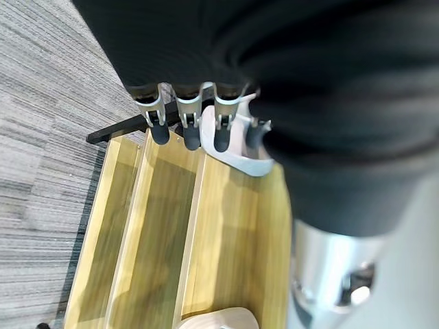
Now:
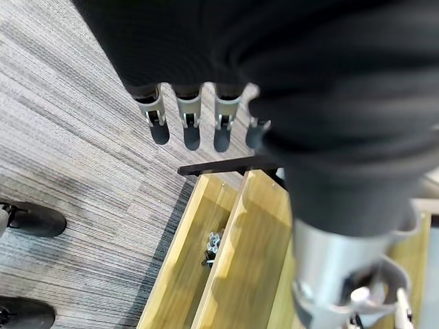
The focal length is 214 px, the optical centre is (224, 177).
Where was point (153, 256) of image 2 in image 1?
[77, 232]
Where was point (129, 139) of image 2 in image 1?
[12, 109]
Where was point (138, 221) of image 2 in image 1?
[48, 200]
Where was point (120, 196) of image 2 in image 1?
[17, 177]
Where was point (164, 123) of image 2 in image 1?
on the gripper
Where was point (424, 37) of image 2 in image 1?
on the gripper
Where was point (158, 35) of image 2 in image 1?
on the gripper
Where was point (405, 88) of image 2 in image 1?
on the gripper
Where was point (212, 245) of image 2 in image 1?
hidden
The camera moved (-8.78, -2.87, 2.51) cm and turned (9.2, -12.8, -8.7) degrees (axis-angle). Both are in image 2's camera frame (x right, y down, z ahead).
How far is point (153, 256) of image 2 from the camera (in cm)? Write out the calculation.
In image 1: (77, 232)
Lens distortion: small
Corrected for the turn = (77, 232) rotated by (-9.2, 12.8, 8.7) degrees = (126, 243)
Disparity in x = 126 - 153 = -27 px
Pixels from centre = 126 - 224 = -98 px
Depth = (focal length * move right - pixels from centre * move ahead) / disparity = (214 * (-8.78) - (-98) * 2.51) / (-27) = (-1878.92 - (-245.98)) / (-27) = -1632.94 / (-27) = 60.5 cm
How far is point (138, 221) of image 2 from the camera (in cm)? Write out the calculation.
In image 1: (48, 200)
Lens distortion: small
Corrected for the turn = (48, 200) rotated by (-9.2, 12.8, 8.7) degrees = (111, 209)
Disparity in x = 111 - 138 = -27 px
Pixels from centre = 111 - 224 = -113 px
Depth = (focal length * move right - pixels from centre * move ahead) / disparity = (214 * (-8.78) - (-113) * 2.51) / (-27) = (-1878.92 - (-283.63)) / (-27) = -1595.29 / (-27) = 59.1 cm
